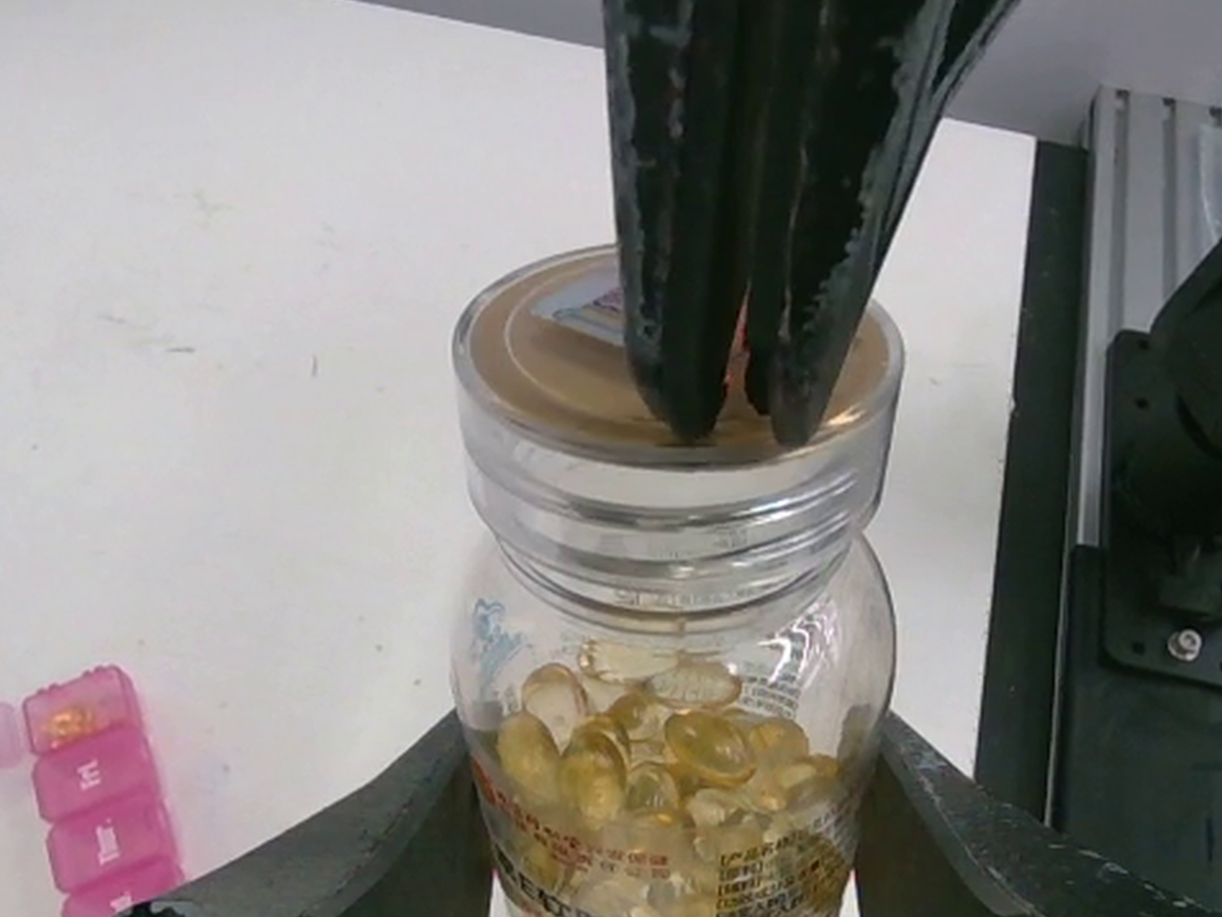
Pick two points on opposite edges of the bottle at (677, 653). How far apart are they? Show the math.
True size ≈ 4.9 cm
Edges: (455, 646), (891, 660)
Size in pixels = √((891 - 455)² + (660 - 646)²) = 436 px
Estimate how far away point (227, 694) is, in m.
0.420
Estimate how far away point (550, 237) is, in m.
0.548
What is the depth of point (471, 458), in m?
0.089
